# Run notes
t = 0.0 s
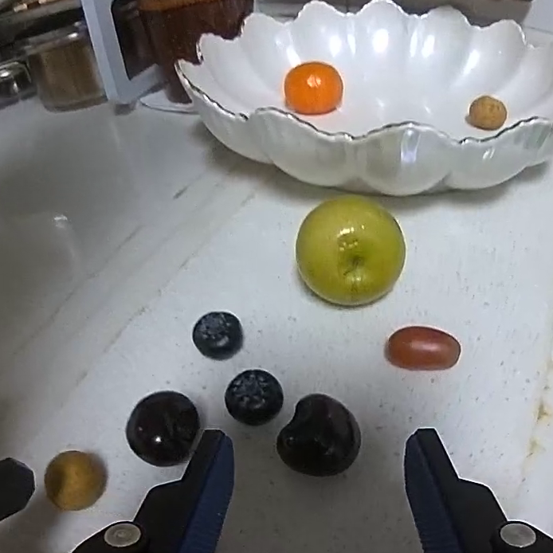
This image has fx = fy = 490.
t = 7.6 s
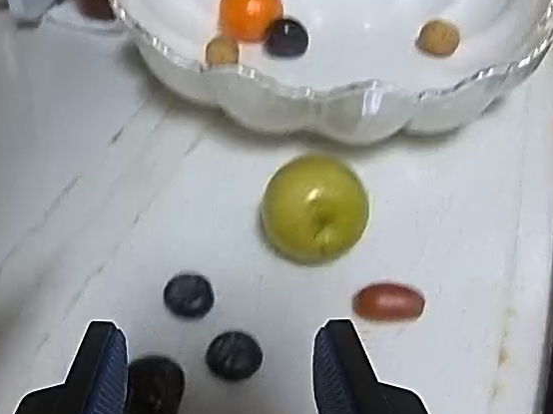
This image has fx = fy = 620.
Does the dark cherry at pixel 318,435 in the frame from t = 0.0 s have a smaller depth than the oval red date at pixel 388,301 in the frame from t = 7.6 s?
yes
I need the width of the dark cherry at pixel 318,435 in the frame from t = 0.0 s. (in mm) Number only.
26
